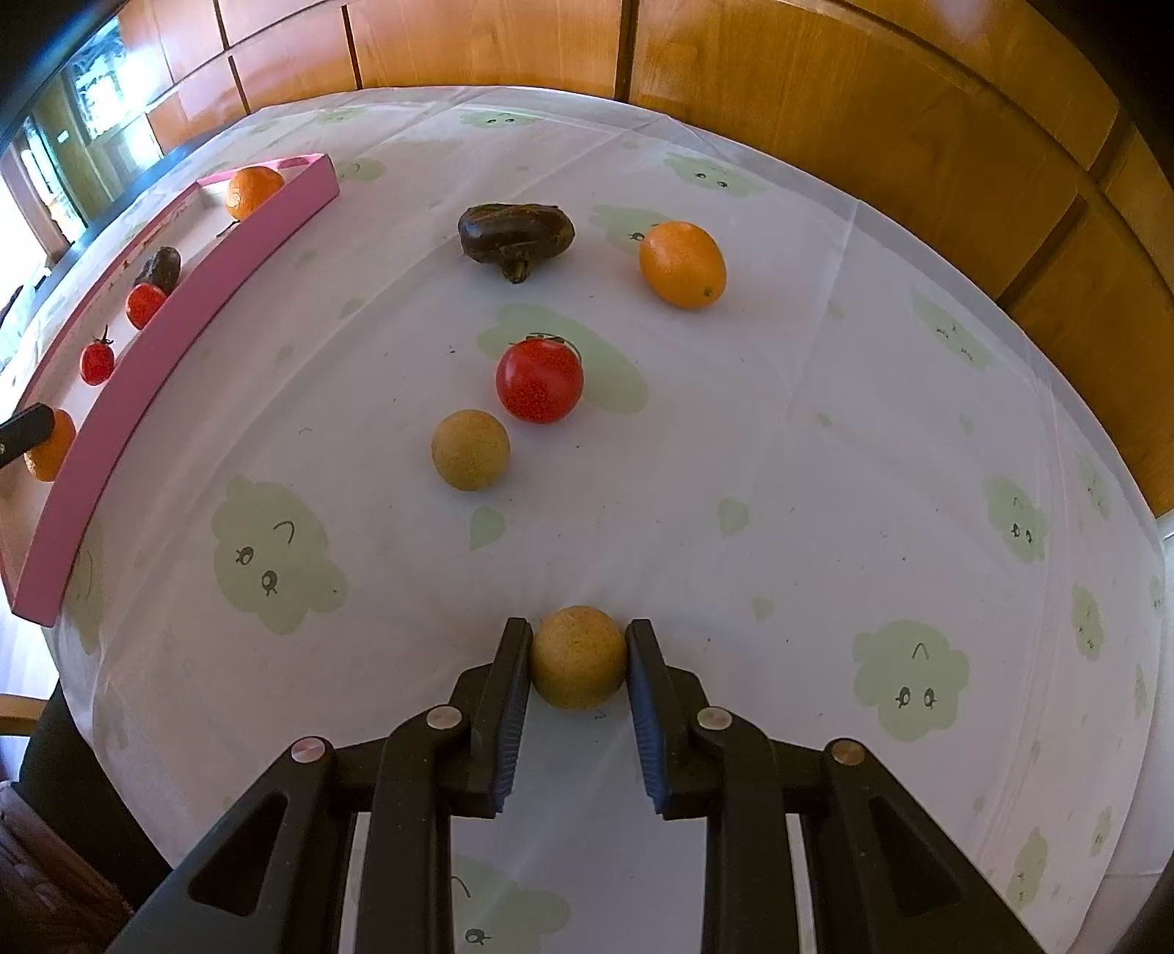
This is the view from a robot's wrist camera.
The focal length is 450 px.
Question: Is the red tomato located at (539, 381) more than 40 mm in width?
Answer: No.

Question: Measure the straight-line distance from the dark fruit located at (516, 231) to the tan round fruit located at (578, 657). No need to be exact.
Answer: 150 mm.

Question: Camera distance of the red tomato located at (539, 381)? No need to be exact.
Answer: 132 mm.

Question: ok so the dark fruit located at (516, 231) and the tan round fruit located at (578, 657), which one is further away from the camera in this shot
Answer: The dark fruit.

